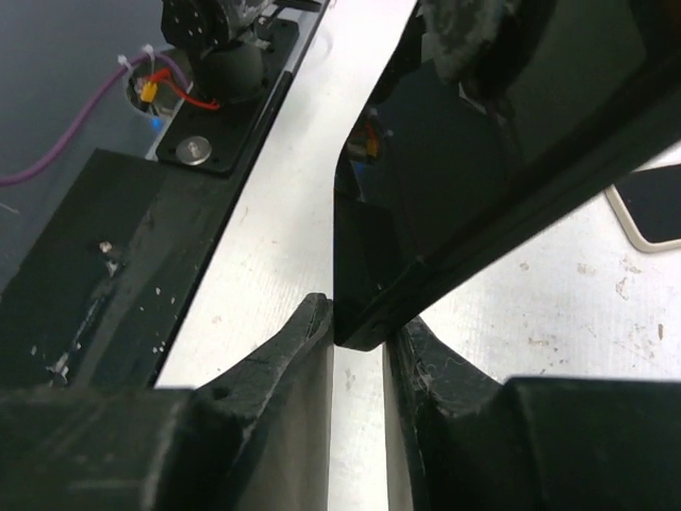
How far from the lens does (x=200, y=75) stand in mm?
402

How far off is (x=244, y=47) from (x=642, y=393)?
1.334 feet

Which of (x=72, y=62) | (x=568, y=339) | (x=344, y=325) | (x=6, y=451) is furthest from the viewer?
(x=72, y=62)

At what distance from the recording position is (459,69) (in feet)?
0.26

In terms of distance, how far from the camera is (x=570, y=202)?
2.49 inches

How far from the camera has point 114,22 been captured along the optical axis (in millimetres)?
490

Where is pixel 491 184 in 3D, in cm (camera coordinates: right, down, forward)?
(2.4, -1.1, 7.2)

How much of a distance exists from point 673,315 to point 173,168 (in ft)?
1.38

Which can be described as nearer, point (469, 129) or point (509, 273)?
point (469, 129)

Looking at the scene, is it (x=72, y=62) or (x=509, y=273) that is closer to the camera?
(x=509, y=273)

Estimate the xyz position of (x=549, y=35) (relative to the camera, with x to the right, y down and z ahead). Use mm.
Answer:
(30, -32, 65)

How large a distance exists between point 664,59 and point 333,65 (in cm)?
45.1

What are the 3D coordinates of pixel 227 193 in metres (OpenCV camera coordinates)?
(-0.094, -0.052, 0.391)

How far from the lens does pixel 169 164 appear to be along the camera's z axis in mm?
404

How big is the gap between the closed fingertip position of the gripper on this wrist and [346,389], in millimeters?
185

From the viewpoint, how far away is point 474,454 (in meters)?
0.04

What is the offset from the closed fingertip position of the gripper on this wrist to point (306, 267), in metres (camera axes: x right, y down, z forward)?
(-0.032, -0.009, 0.212)

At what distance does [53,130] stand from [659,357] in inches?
21.05

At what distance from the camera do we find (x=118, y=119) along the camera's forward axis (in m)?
0.43

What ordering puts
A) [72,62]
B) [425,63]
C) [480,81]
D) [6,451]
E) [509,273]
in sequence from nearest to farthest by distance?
[6,451] → [480,81] → [425,63] → [509,273] → [72,62]

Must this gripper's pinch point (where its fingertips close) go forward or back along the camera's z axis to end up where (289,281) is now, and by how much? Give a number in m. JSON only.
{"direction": "forward", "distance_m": 0.207}

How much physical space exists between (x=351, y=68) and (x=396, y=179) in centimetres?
38.9

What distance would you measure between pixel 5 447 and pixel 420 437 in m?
0.06

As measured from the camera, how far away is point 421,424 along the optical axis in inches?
2.94

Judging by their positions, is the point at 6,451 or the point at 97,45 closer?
the point at 6,451

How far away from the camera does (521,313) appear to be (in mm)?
340

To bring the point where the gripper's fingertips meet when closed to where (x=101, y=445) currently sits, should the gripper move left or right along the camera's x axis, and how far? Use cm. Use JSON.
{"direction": "left", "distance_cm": 2.2}
